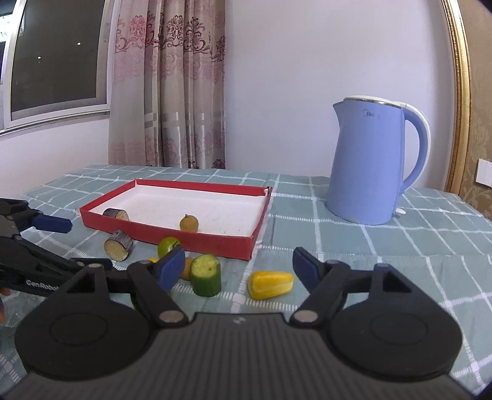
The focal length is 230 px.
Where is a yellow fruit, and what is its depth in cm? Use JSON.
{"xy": [263, 284], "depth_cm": 21.9}
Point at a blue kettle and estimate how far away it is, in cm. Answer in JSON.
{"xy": [366, 186], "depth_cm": 36.5}
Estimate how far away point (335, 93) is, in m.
1.024
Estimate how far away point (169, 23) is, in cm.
82.3
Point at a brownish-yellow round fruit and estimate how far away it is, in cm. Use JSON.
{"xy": [188, 224], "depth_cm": 33.1}
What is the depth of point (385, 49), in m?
0.781
